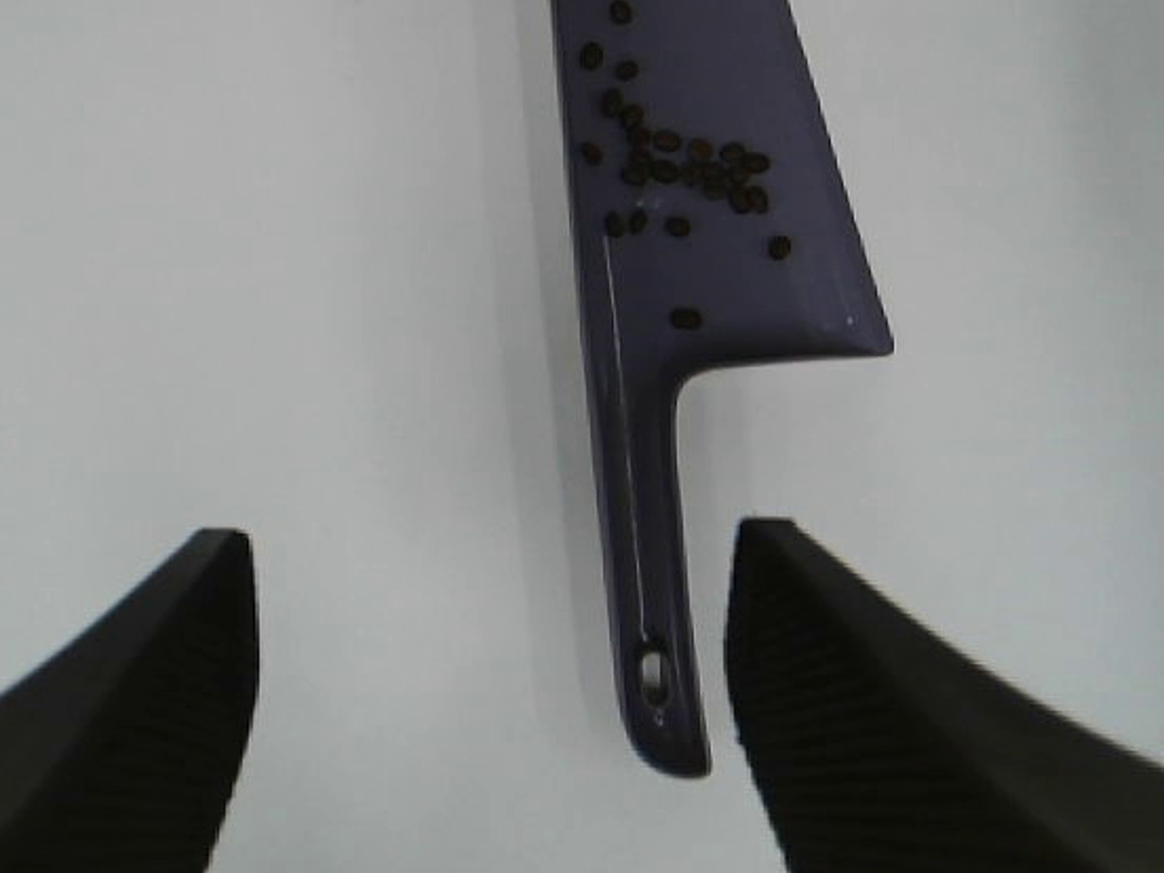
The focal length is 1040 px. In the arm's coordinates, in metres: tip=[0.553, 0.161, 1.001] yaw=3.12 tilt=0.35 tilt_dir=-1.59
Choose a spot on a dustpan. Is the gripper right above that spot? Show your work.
Dustpan: at (711, 182)
Where the gripper would land: (470, 398)
Error right in the image ≈ 0.087 m
Error up in the image ≈ 0.082 m
Image right, in the arm's axes = (cos(yaw), sin(yaw)) = (cos(3.12), sin(3.12)) = (-1.000, 0.022)
Image up, in the arm's axes = (-sin(yaw), cos(yaw)) = (-0.022, -1.000)
Move = error right × image right + error up × image up = 0.087 × (-1.000, 0.022) + 0.082 × (-0.022, -1.000) = (-0.089, -0.080) m
Target = tip + move = (0.553, 0.161) + (-0.089, -0.080) = (0.464, 0.081) m
Length of the move = √((-0.089)² + (-0.080)²) = 0.120 m
Lined up (within 0.02 m)? 0.120 ≥ 0.02, so no
